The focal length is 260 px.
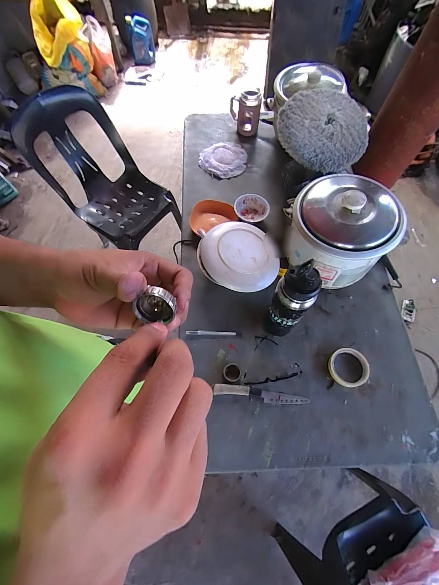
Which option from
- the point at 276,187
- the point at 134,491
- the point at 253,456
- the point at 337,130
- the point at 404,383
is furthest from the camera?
the point at 276,187

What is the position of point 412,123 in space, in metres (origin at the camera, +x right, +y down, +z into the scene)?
(0.549, -0.481, 0.745)

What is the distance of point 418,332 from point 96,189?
1.920 m

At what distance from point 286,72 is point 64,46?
6.925 ft

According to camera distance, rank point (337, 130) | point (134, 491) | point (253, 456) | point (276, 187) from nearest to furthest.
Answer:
point (134, 491)
point (253, 456)
point (337, 130)
point (276, 187)

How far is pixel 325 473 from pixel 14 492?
1.407m

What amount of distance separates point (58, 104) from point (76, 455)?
133.8 centimetres

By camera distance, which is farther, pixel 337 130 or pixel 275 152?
pixel 275 152

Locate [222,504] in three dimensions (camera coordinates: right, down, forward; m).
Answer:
(0.015, 0.918, 1.128)

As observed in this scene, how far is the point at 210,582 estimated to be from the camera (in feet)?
3.411

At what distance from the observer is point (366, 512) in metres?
0.823

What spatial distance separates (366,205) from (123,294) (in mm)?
612

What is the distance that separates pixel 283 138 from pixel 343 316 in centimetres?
52.9

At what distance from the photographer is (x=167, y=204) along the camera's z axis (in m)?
1.273

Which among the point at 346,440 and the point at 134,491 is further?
the point at 346,440

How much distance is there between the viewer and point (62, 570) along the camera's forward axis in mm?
123

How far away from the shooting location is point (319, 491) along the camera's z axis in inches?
46.46

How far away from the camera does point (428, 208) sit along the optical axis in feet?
6.178

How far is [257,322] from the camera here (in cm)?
70.8

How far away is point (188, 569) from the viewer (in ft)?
3.459

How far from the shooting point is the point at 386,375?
0.657 meters

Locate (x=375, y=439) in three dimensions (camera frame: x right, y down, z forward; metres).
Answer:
(0.353, 0.334, 0.592)
